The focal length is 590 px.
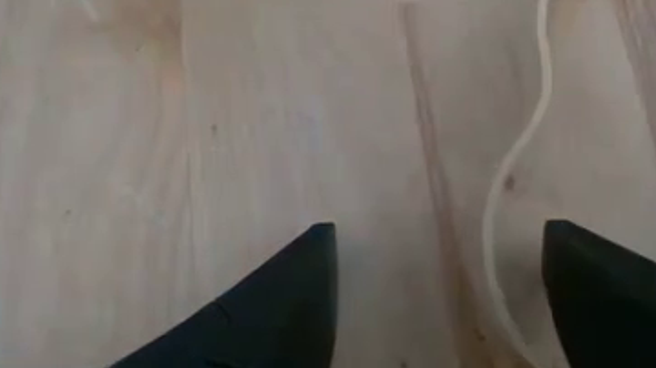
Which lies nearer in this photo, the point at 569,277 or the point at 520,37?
the point at 569,277

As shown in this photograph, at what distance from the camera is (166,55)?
0.120m

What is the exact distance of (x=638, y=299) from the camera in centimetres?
7.2

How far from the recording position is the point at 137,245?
0.112 m

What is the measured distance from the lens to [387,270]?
0.109 m

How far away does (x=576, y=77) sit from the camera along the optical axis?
0.116 meters

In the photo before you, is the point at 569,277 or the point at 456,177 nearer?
the point at 569,277

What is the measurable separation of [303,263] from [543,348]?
0.160 feet

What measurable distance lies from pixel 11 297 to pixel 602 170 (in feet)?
0.365

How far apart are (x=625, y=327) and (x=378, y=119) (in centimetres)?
5.9

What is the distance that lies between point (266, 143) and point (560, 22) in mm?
66

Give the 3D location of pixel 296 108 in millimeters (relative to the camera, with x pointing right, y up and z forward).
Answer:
(-6, 15, 116)

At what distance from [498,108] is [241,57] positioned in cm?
5.3

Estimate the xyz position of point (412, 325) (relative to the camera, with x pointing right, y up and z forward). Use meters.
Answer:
(0.015, -0.025, 0.107)

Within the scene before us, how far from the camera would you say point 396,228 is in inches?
4.35

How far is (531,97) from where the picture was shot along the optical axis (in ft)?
0.378

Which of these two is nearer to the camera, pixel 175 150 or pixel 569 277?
pixel 569 277

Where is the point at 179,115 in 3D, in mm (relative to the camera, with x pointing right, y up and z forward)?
(-29, 13, 117)

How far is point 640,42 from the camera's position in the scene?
11.7 centimetres

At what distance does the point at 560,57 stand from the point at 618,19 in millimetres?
16

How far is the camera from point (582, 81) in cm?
11.6
